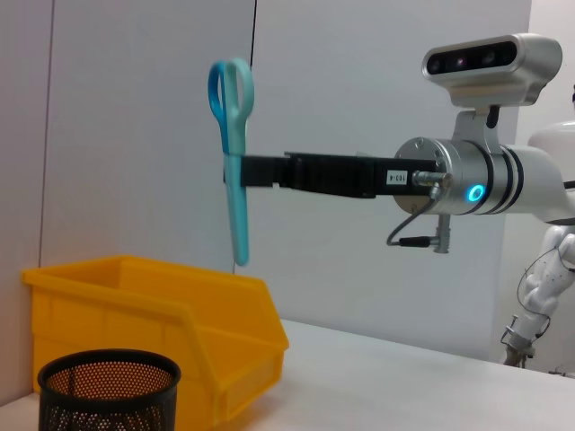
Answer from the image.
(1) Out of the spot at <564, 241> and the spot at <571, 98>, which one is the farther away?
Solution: The spot at <571, 98>.
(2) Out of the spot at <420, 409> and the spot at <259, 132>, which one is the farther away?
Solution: The spot at <259, 132>.
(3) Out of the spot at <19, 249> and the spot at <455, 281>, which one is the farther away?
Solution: The spot at <455, 281>.
